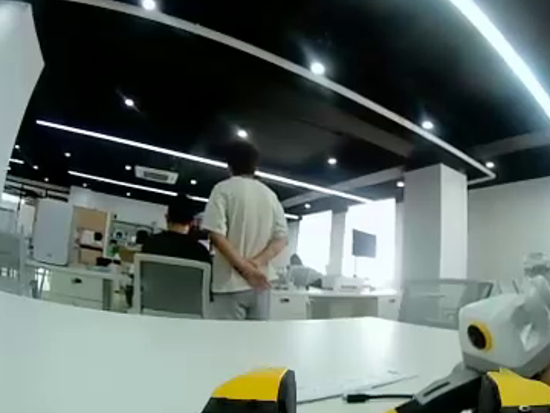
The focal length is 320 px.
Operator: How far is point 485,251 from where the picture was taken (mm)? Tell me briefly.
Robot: The z-distance from the camera to point 485,251 is 4028 millimeters.
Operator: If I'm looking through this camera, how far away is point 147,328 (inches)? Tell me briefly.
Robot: The distance between the lens and point 147,328 is 26.6 inches.
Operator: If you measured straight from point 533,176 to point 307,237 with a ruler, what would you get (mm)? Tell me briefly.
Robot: The straight-line distance between point 533,176 and point 307,237 is 4146 millimeters.
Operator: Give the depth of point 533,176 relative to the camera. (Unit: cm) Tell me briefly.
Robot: In this image, the depth of point 533,176 is roughly 363.4 centimeters.
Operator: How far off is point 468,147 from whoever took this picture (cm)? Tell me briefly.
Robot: The z-distance from the camera to point 468,147 is 373.0 centimeters.
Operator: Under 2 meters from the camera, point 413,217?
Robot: no
